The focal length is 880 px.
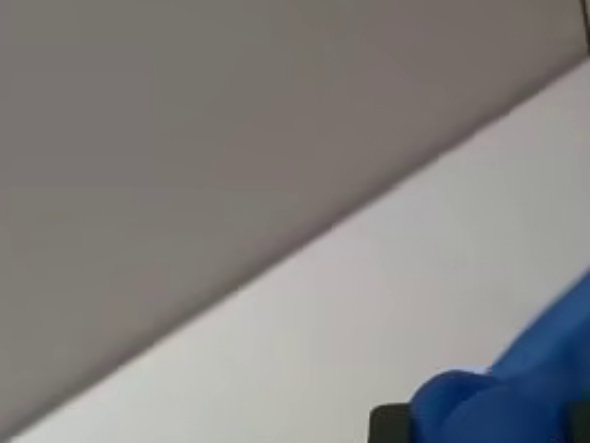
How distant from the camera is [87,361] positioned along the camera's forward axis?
0.46 metres

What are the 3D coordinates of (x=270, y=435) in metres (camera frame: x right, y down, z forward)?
(-0.009, 0.089, 0.385)

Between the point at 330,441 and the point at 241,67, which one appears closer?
the point at 330,441

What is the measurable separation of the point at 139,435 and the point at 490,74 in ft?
0.97

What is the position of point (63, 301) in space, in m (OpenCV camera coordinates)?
(-0.107, 0.037, 0.441)

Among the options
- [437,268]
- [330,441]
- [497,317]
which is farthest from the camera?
[437,268]

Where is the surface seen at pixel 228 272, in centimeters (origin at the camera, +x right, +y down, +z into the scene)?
(-3.4, 2.6, 48.5)

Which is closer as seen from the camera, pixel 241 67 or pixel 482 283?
pixel 482 283

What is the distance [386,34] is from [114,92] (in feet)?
0.52

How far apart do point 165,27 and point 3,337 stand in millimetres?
160

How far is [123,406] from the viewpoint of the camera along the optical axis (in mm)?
431

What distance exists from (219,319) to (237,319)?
1.0 centimetres

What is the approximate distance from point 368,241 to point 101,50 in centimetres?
16.9

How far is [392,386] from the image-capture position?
1.259 ft

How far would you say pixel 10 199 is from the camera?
0.41 metres

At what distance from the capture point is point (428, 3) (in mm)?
500

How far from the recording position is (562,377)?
0.27 m

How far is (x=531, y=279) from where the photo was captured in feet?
1.35

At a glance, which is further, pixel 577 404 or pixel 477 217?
pixel 477 217

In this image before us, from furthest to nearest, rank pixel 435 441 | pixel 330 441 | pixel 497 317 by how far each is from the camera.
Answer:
pixel 497 317, pixel 330 441, pixel 435 441

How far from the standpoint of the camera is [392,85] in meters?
0.51

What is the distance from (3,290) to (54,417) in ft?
0.21

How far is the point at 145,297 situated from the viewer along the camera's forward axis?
0.46 metres
